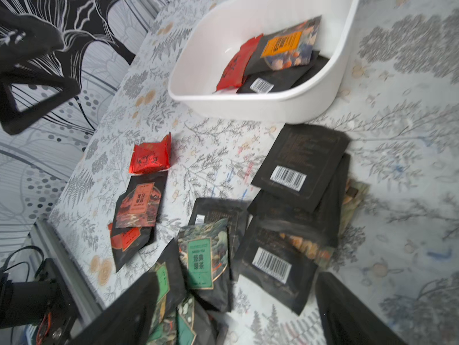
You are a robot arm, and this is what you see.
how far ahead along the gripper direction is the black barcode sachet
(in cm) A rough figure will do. 7
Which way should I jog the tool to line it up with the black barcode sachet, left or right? right
